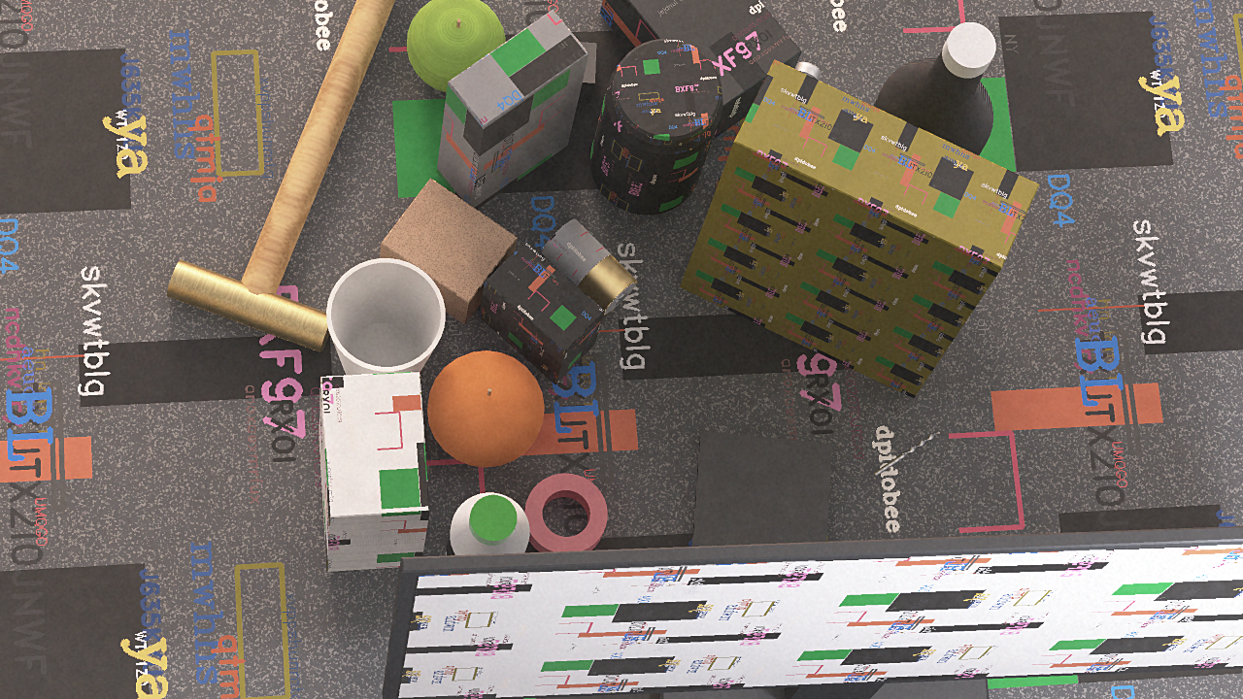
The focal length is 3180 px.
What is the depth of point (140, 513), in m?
2.105
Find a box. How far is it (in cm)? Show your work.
Pixel: (450, 247)
Opposite edges: (400, 218), (486, 278)
Apparent size = √((486 - 400)² + (278 - 218)²) = 105 px
True size ≈ 7.1 cm
Depth = focal length · true size / apparent size = 3180 · 7.1 / 105 = 215.0 cm
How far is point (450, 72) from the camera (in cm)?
216.4
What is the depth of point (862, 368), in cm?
217.1
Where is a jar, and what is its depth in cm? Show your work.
Pixel: (655, 126)
Opposite edges: (601, 108), (710, 145)
Apparent size = √((710 - 601)² + (145 - 108)²) = 115 px
True size ≈ 7.5 cm
Depth = focal length · true size / apparent size = 3180 · 7.5 / 115 = 207.4 cm
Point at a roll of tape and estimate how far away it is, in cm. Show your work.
Pixel: (576, 492)
Opposite edges: (525, 514), (607, 511)
Apparent size = √((607 - 525)² + (514 - 511)²) = 82 px
True size ≈ 5.4 cm
Depth = focal length · true size / apparent size = 3180 · 5.4 / 82 = 209.4 cm
